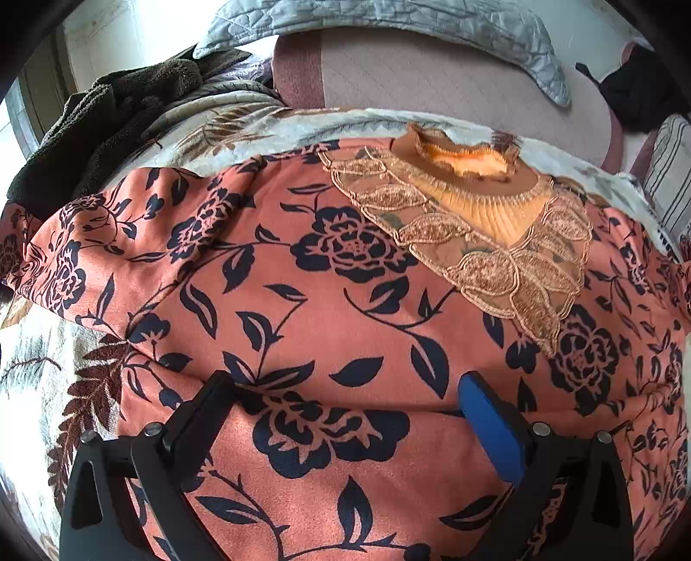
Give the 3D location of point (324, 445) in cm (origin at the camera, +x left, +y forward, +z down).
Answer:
(0.8, 9.8, 6.1)

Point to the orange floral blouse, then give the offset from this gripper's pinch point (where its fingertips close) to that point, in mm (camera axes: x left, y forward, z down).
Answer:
(328,311), offset (8, 3, -28)

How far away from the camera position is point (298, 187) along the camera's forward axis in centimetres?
19.4

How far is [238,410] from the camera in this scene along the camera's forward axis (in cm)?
10.4

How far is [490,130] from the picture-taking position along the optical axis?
0.308 m

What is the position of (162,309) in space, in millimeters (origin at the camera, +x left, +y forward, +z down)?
(106, 129, 7)

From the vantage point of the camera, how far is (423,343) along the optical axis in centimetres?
12.4

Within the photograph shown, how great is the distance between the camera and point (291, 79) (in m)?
0.341

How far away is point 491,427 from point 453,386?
0.117 ft

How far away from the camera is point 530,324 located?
12.6cm

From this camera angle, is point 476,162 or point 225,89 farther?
point 225,89

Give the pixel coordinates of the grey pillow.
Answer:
[389, 21]

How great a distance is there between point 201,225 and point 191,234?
0.40 inches

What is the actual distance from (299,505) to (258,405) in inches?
1.90

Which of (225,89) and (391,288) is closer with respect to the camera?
(391,288)

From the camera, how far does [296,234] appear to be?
0.166 metres

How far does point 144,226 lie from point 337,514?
9.10 inches

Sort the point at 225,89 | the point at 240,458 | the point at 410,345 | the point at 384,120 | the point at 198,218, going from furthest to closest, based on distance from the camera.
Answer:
the point at 225,89
the point at 384,120
the point at 198,218
the point at 410,345
the point at 240,458

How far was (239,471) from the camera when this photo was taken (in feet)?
0.300
